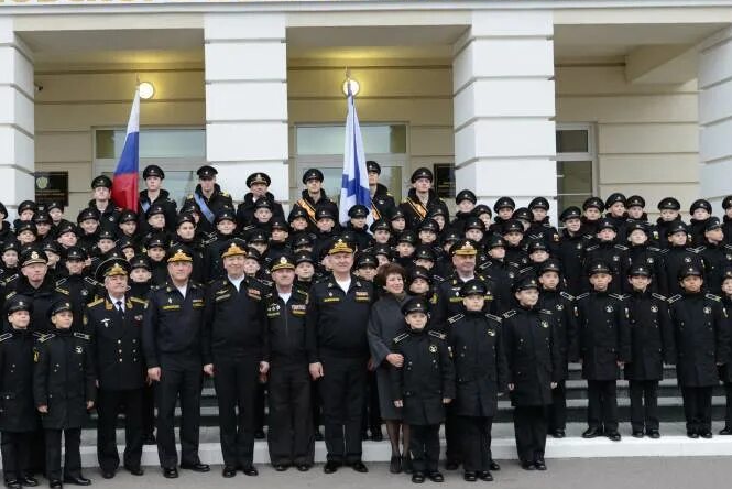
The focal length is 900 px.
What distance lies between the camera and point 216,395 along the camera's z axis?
9016mm

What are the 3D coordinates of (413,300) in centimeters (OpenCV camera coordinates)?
(42, 50, 818)

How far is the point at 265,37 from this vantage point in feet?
40.1

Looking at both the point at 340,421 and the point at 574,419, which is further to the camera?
the point at 574,419

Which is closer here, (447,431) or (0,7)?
(447,431)

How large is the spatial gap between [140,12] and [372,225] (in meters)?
4.60

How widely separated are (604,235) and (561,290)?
3.99 ft

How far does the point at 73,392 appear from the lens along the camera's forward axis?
766 centimetres

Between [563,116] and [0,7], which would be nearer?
[0,7]

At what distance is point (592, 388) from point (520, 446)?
4.17 feet

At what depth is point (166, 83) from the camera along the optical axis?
50.2 ft

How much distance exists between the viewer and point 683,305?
9.35 meters

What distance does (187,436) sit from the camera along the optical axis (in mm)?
8182

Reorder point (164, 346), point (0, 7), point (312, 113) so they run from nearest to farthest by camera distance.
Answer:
point (164, 346)
point (0, 7)
point (312, 113)

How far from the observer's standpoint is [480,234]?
10183 millimetres

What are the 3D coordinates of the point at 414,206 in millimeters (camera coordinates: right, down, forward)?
(621, -495, 11905)

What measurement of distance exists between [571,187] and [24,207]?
31.8 ft

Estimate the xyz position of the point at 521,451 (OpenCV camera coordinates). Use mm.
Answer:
(1407, 1890, 8392)

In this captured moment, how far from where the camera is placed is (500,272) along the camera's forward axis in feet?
32.1

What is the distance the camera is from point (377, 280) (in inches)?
337

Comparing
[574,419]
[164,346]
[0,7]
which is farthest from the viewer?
[0,7]

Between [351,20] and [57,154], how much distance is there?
5983 mm

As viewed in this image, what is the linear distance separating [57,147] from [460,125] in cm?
697
